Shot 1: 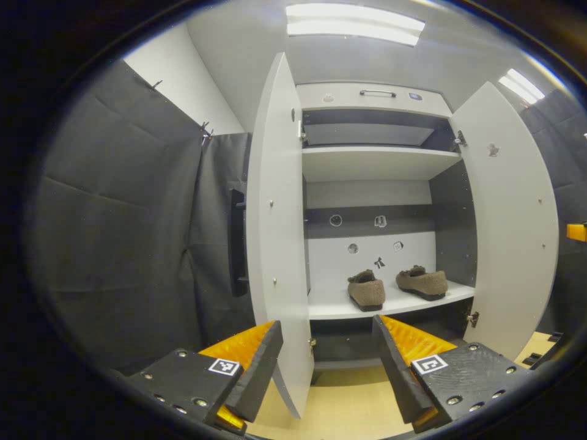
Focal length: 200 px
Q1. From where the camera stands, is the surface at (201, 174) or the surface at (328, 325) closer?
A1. the surface at (328, 325)

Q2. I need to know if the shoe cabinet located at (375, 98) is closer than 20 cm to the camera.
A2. no

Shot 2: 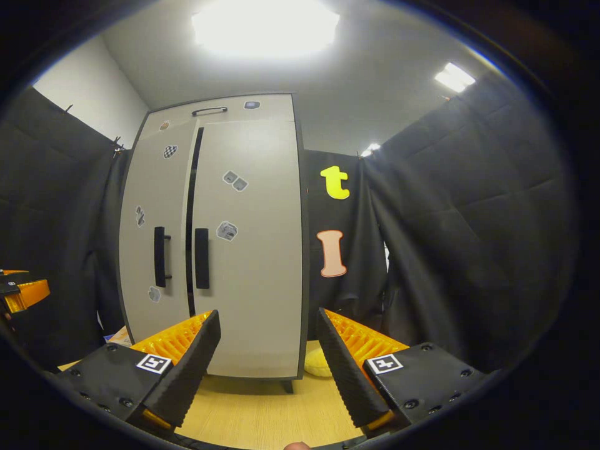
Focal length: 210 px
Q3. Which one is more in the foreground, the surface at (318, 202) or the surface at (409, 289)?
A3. the surface at (409, 289)

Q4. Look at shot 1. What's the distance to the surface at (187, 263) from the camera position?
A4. 89.4 cm

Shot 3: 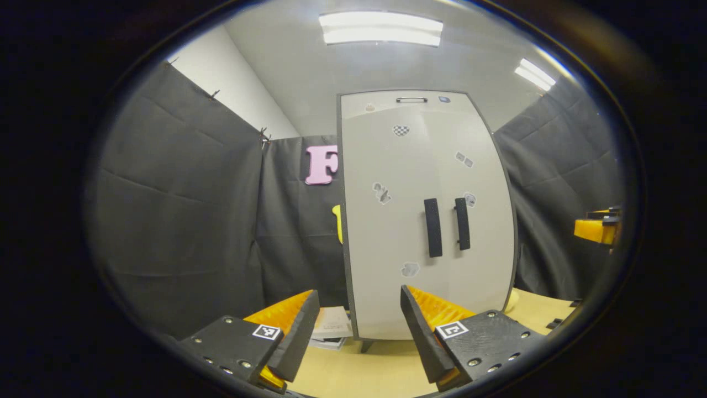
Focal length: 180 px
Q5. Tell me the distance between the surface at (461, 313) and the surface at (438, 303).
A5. 2.1 cm

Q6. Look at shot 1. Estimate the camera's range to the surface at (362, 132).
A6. 56.7 cm

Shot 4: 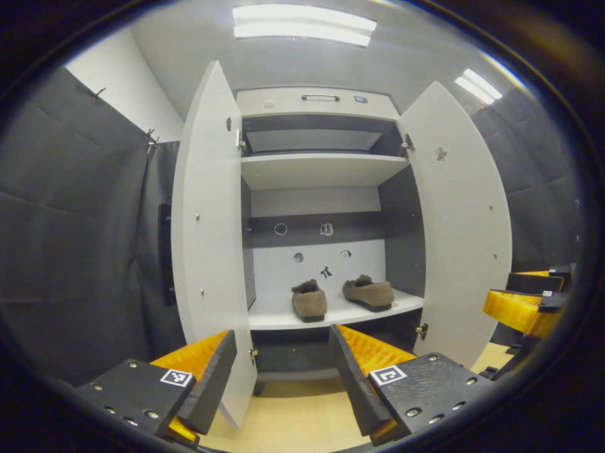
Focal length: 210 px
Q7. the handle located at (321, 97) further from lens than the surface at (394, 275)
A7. no

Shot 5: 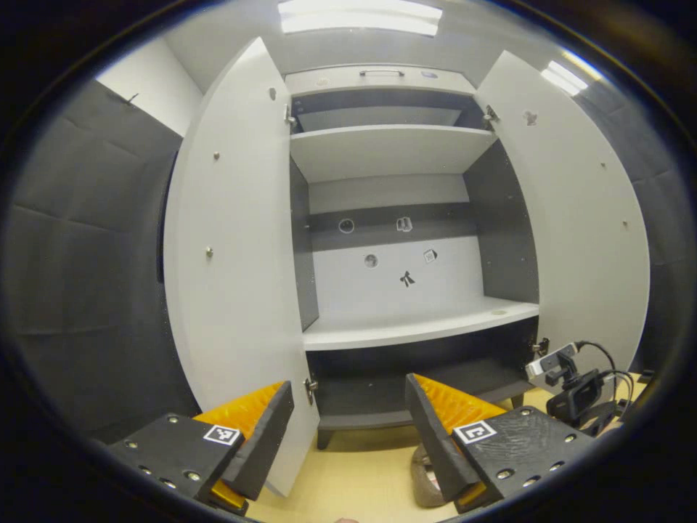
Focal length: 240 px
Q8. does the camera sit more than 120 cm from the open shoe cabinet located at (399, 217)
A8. no

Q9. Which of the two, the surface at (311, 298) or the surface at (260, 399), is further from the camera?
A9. the surface at (311, 298)

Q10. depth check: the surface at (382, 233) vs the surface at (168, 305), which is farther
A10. the surface at (382, 233)

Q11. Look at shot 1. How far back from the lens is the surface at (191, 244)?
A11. 98.4 cm

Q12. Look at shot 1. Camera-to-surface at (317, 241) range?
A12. 70.7 cm

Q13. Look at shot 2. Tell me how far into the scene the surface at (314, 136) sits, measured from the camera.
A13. 140.6 cm

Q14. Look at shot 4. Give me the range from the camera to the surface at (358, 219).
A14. 77.3 cm

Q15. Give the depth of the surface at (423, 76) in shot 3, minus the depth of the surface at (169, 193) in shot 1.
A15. -36.8 cm

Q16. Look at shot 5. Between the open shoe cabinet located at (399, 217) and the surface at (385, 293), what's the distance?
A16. 25.1 cm

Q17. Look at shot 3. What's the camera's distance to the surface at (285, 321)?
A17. 7.8 cm

